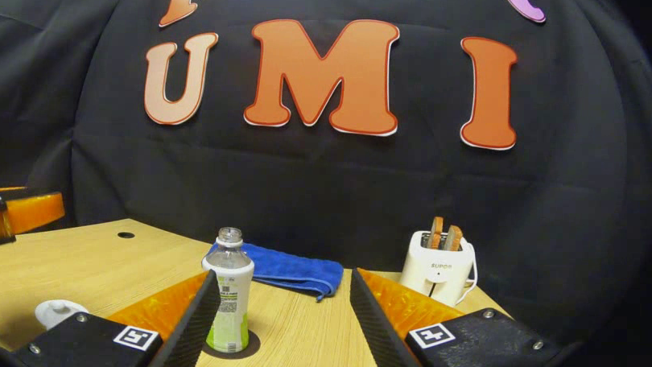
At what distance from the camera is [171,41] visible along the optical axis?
54.1cm

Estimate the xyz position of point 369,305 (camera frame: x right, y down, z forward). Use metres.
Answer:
(0.023, 0.066, 0.111)

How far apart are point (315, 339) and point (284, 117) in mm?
469

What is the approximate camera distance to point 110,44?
55.9 centimetres

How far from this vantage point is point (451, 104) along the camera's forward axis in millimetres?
464

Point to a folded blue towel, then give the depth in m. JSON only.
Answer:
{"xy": [287, 270], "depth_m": 0.501}

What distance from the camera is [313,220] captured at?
0.554 metres

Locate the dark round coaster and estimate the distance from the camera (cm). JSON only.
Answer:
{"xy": [253, 344], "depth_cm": 28.7}

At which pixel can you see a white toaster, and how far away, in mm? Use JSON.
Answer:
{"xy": [440, 260], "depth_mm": 345}

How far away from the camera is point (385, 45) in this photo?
0.461 metres

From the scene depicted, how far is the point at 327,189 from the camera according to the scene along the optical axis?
0.534m

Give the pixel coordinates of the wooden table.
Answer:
(311, 364)

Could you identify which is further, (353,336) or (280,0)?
(280,0)

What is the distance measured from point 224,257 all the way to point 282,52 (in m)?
0.483

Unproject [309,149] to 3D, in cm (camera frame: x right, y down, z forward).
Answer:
(-3.3, -7.9, 52.1)

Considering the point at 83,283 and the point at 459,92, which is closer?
the point at 83,283

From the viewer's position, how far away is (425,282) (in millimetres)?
348

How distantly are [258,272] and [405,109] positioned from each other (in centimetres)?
47.2

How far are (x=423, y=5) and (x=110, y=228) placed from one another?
3.514 ft

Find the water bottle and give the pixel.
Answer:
(229, 300)

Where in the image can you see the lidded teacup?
(57,311)

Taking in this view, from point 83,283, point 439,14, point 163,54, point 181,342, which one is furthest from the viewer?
point 163,54

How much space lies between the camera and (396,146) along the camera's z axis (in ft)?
1.624
